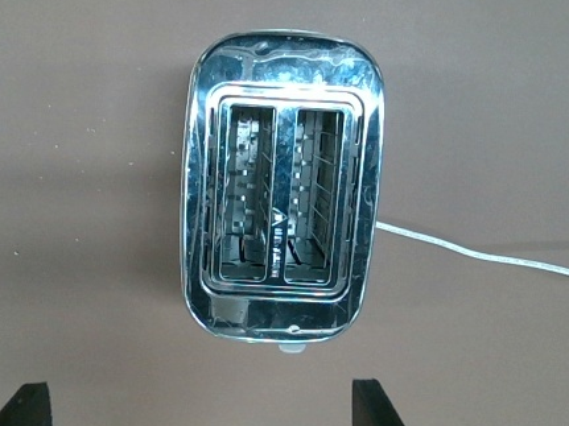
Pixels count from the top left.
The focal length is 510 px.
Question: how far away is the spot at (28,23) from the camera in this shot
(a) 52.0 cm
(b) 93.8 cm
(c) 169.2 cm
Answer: a

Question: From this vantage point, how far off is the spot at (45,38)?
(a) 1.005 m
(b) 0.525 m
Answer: b

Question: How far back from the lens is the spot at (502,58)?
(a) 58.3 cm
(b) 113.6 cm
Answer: a

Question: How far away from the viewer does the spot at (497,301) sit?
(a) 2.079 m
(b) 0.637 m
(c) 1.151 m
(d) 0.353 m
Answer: b

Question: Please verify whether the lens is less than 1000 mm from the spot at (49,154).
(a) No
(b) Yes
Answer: b

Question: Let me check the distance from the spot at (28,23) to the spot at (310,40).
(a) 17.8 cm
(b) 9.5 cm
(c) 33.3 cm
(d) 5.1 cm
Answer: c

